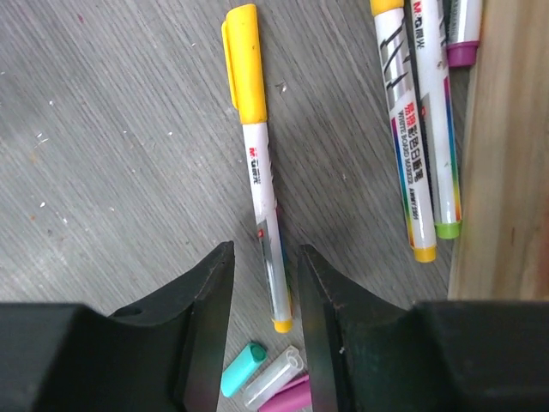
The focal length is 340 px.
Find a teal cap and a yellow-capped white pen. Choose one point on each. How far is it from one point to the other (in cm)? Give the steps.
Teal cap: pixel (242, 369), depth ≈ 17.4 cm
Yellow-capped white pen: pixel (262, 172), depth ≈ 14.0 cm
Gap across the image ≈ 9.9 cm
Depth gap = 17.4 - 14.0 = 3.4 cm
Straight-line distance = √(gap across the image² + depth gap²) = √(9.9² + 3.4²) = 10.5 cm
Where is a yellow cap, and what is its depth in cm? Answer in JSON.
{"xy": [243, 60], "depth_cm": 12.6}
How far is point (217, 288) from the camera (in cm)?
9.7
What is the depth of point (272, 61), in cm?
13.4
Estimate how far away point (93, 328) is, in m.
0.037
